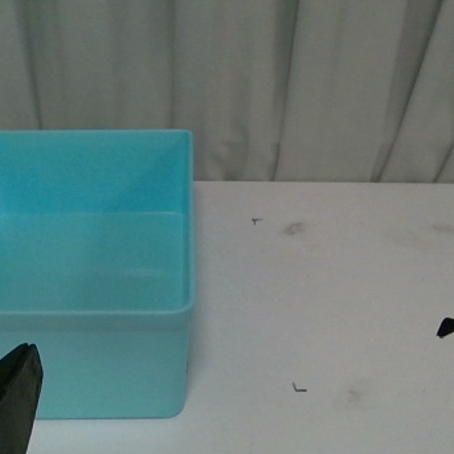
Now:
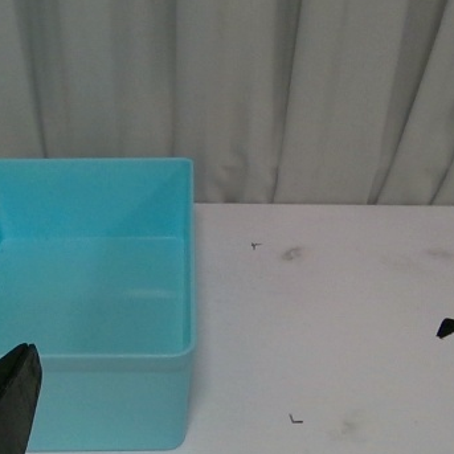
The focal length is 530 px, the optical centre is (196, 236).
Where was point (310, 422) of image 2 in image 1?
[314, 391]
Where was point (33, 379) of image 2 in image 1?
on the gripper
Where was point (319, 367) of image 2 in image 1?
[323, 337]
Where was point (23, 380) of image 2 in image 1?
on the gripper
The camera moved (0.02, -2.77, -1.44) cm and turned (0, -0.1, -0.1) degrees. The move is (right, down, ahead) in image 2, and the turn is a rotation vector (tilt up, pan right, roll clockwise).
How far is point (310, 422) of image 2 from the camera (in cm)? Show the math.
Same point in image 1: (314, 391)
Lens distortion: small
With the camera's turn undone = (314, 391) rotated by (0, 0.1, 0.1) degrees = (315, 391)
Parallax in y = 391 - 422 = -31 px
Pixels from centre = 391 - 236 = 155 px
Depth = (focal length × move down - pixels from centre × move ahead) / parallax = (530 × (-2.77) - 155 × (-1.44)) / (-31) = (-1468.1 - (-223.2)) / (-31) = -1244.9 / (-31) = 40.2 cm
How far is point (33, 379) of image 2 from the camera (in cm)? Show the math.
Same point in image 1: it moves with the camera, so can't triangulate
Estimated depth ≈ 9.8 cm
